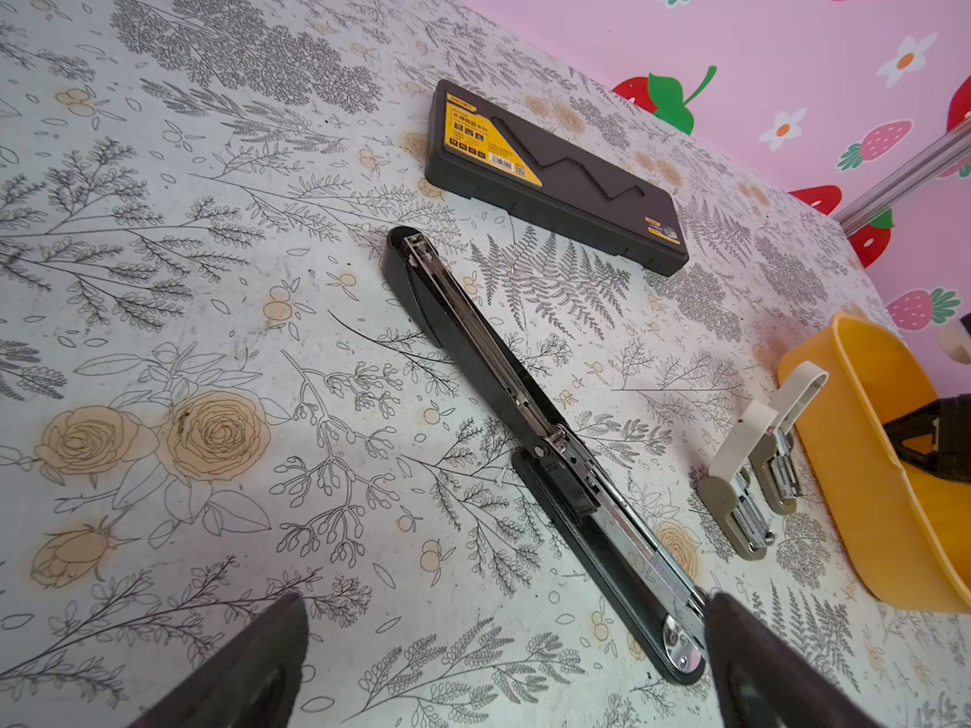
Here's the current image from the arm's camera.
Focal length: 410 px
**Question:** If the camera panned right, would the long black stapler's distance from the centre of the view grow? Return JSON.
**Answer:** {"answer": "no"}

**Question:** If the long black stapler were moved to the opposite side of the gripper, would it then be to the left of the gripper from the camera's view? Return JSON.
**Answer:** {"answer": "yes"}

